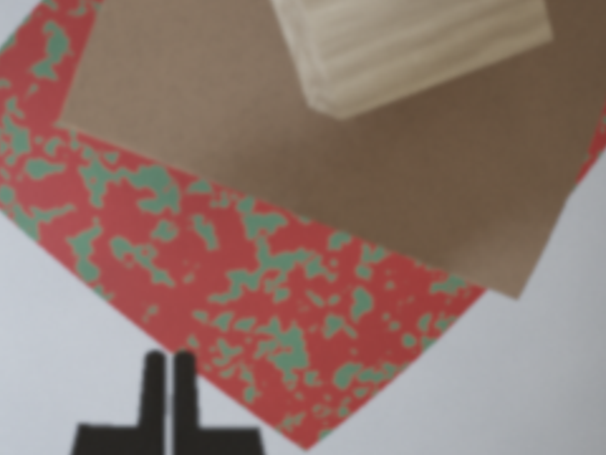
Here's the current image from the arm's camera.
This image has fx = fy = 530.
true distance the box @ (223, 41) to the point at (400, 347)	195 millimeters
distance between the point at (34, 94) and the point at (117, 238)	67 millimeters
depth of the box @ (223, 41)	103 millimeters
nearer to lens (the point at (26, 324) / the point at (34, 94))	the point at (34, 94)
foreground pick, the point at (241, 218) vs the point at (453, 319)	the point at (241, 218)
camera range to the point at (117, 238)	205 millimeters
